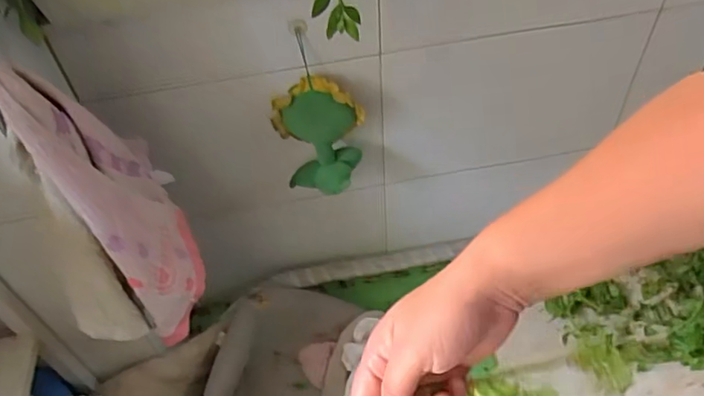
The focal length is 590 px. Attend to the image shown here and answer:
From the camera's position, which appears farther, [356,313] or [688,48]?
[356,313]

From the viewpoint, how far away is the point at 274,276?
4.111 feet

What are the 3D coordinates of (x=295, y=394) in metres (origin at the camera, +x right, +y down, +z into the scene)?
(-0.108, 0.373, 1.122)

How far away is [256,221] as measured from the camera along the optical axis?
116.7 cm

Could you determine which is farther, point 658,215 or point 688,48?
point 688,48

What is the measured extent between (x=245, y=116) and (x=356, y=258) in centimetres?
46.5

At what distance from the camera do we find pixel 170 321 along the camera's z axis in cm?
84.1

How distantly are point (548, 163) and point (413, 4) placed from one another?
1.623 ft

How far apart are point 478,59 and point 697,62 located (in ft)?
1.407

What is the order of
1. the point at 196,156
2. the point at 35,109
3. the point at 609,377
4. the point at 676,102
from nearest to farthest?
the point at 676,102 < the point at 35,109 < the point at 196,156 < the point at 609,377

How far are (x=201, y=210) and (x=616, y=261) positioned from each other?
88.3 centimetres

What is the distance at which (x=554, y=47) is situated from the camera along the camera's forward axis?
3.301ft

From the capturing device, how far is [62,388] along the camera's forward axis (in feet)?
3.239

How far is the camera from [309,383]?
113.9cm

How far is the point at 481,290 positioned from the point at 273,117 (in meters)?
0.686

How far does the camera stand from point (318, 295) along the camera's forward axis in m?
1.251

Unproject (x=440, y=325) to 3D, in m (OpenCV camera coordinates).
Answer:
(0.048, 0.070, 0.324)

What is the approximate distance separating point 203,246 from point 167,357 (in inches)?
8.94

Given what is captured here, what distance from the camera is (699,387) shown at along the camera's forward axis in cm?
118.3

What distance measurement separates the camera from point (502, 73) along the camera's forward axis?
3.376 ft

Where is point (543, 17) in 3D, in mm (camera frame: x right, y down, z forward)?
(308, -290, 947)

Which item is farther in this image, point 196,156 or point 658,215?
point 196,156

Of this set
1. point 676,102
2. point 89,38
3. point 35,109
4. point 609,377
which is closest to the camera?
point 676,102
